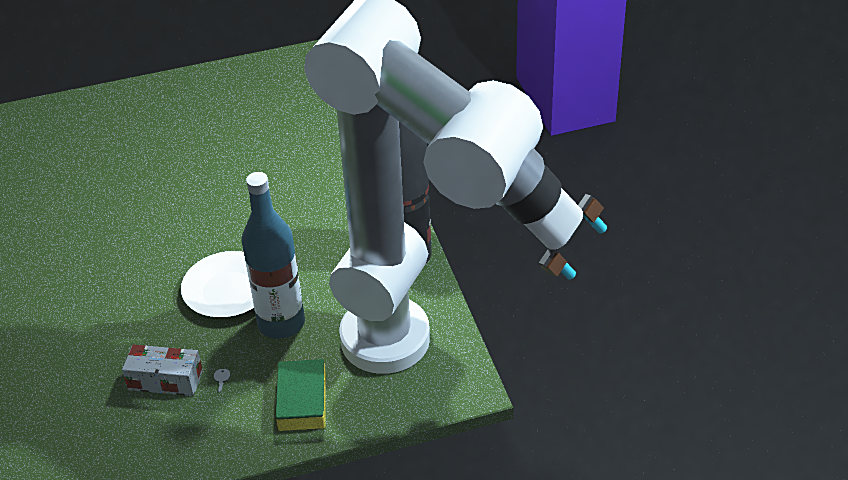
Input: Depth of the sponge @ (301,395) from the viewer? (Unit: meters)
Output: 1.85 meters
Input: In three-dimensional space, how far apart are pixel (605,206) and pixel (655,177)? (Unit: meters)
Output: 0.17 meters
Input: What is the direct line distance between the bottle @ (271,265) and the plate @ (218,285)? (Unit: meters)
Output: 0.23 meters
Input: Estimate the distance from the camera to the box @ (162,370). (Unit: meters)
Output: 1.88 meters
